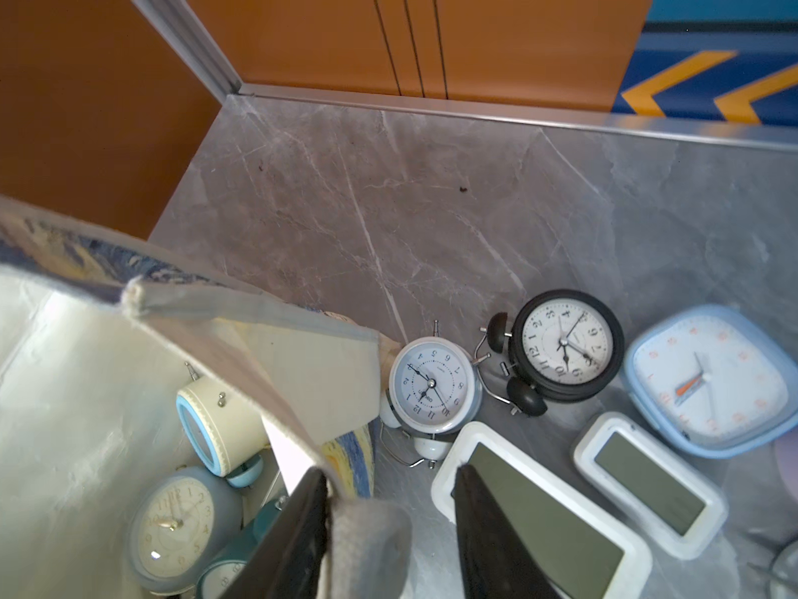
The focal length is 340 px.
**Question:** If the white bell clock at (433, 383) tows the black bell clock at (565, 344) behind it, which way is the pair heading in the image, left or right?
**Answer:** left

**Question:** In the camera image, is it false that the smaller digital clock at (649, 488) isn't on the white bell clock at (433, 383)'s right?
**Answer:** yes

**Question:** If you slide a card upward over the picture from the bottom, which of the black bell clock at (565, 344) or the smaller digital clock at (649, 488) disappears later?
**Answer:** the black bell clock

**Question:** To push the black bell clock at (565, 344) away from the blue square clock at (715, 379), should I put my hand on the left or right side of the black bell clock at (565, 344), as seen from the camera?
**Answer:** right

**Question:** Measuring sideways from the smaller digital clock at (649, 488), which edge of the frame, right or left, could a ruler reach in the shortest distance?
**Answer:** right

**Question:** Which direction in the camera image, left or right, would you advise sending the gripper so it ends up nearer the blue square clock at (715, 379)?
**Answer:** right

